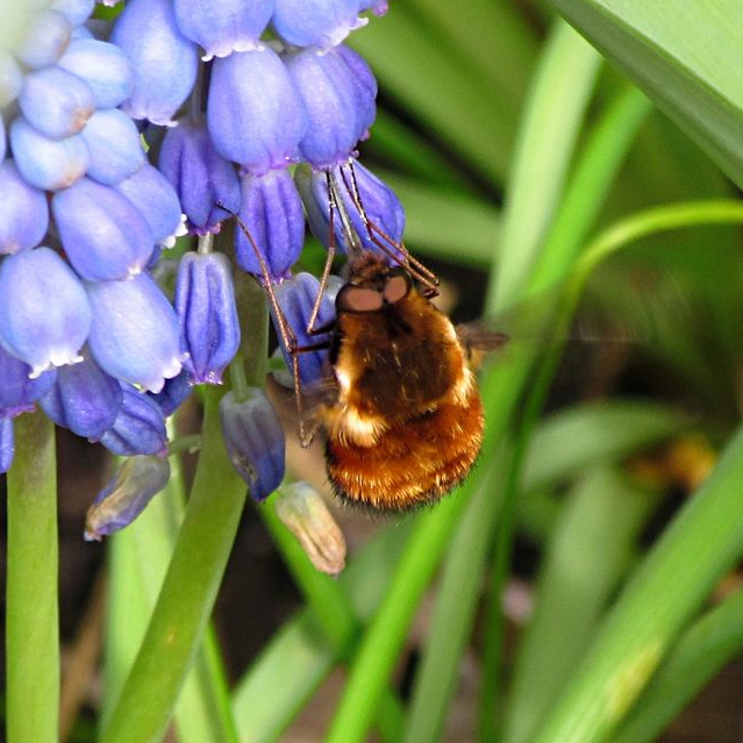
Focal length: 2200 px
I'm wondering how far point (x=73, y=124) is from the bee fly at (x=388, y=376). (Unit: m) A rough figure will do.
0.03 meters
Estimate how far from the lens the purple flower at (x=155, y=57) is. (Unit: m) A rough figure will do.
0.09 meters
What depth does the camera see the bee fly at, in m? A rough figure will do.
0.11 meters
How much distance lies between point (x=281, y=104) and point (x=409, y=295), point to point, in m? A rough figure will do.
0.02 meters
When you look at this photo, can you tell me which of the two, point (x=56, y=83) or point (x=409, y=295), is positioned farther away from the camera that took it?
Point (x=409, y=295)
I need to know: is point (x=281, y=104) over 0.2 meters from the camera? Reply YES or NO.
NO
